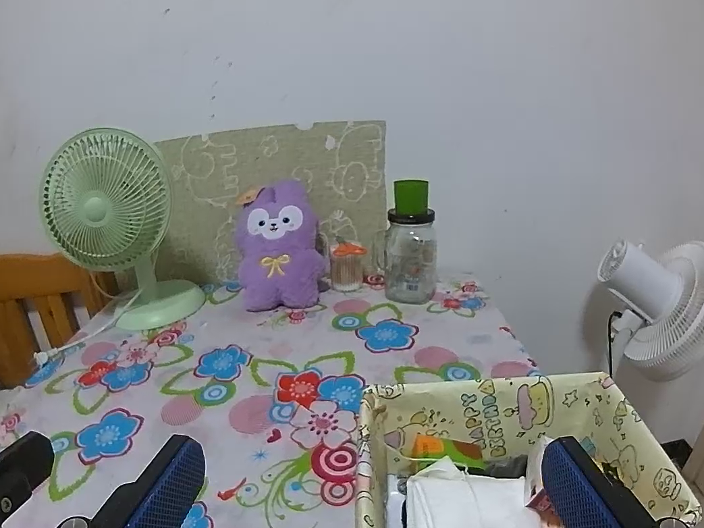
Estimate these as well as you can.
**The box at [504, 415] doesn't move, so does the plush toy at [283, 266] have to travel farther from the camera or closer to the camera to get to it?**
closer

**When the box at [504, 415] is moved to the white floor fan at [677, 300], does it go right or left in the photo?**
right

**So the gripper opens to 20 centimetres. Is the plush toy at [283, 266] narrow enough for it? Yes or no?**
yes

